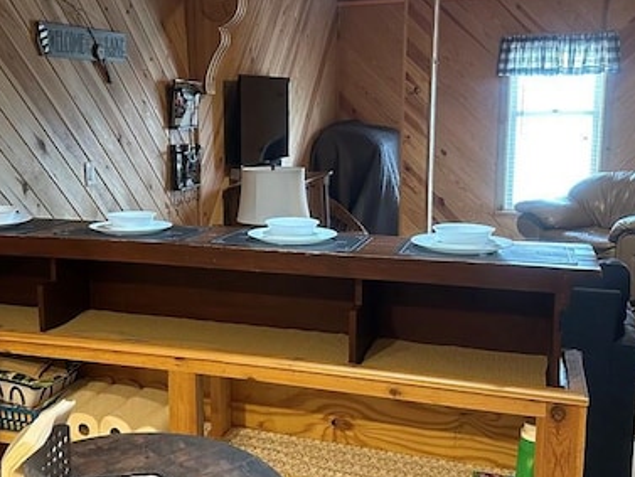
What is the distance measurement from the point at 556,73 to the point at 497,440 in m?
6.03

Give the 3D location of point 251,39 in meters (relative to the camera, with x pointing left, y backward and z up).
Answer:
(0.48, -5.52, 1.46)

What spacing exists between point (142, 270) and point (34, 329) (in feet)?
1.34

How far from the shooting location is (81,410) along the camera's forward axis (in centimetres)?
245

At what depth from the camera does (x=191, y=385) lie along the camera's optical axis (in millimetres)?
2233

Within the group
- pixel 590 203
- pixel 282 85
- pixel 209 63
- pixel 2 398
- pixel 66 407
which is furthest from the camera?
pixel 590 203

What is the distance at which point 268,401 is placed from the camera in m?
2.51

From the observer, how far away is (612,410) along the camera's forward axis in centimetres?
316

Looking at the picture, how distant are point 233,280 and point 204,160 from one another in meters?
2.47

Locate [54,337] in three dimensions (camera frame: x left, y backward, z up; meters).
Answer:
(0.82, -2.31, -0.31)

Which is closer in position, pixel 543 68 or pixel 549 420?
pixel 549 420

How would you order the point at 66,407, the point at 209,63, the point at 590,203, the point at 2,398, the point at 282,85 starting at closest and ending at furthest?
the point at 66,407 → the point at 2,398 → the point at 209,63 → the point at 282,85 → the point at 590,203

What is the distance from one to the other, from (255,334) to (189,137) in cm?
249

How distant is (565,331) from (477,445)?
0.97 meters

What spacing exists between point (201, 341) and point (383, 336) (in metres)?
0.56

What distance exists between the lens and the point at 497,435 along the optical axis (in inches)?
92.1

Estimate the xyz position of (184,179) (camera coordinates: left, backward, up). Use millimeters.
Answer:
(804, -4511, 356)

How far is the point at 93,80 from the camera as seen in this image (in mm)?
3594

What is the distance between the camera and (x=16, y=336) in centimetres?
234

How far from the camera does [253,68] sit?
18.3 feet

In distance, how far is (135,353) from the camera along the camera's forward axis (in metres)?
2.25

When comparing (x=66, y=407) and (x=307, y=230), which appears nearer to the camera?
(x=66, y=407)

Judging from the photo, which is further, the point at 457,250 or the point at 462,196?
the point at 462,196
